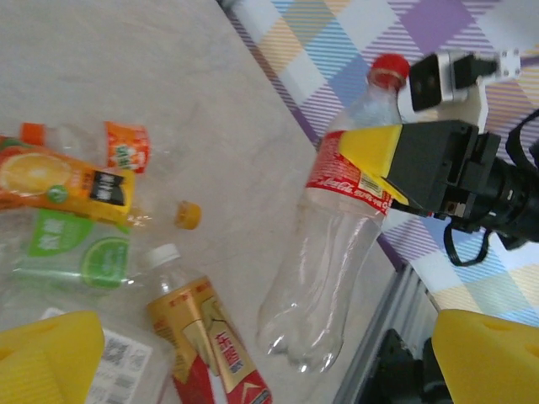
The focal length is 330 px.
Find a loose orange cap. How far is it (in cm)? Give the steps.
Location: (188, 215)
Edges: (186, 229), (191, 203)
Apparent size = √((191 - 186)² + (229 - 203)²) = 26 px
True size ≈ 3.0 cm
Depth = focal length · true size / apparent size = 330 · 3.0 / 26 = 38.1 cm
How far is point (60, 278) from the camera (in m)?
0.25
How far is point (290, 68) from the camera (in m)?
0.74
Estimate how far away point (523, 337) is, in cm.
7.4
